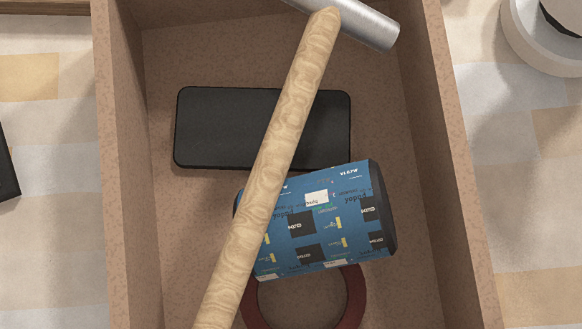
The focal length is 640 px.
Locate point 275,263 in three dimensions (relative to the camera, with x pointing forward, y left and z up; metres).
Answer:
(0.466, 0.011, -0.072)

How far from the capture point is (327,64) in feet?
1.953

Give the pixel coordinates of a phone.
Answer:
(243, 123)

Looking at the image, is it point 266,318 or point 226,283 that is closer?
point 226,283

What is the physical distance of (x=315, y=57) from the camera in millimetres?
471

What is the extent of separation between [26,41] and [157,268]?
0.832 feet

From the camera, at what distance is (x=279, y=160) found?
45.4cm

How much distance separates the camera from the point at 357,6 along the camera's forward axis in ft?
1.596

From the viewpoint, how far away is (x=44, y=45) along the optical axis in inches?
23.83

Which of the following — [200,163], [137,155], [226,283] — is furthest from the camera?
[200,163]

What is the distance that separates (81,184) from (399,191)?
0.283m

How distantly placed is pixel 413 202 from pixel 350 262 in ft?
0.396

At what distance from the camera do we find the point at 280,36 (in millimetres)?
602

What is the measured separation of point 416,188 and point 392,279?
0.083m

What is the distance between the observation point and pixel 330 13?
0.478 meters

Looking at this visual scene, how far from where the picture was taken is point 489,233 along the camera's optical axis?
56.1 centimetres

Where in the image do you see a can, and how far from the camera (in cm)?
[327, 222], 45.1 cm

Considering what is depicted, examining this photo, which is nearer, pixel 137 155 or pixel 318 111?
pixel 137 155

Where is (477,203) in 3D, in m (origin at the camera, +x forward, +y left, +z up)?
(0.446, -0.130, -0.027)
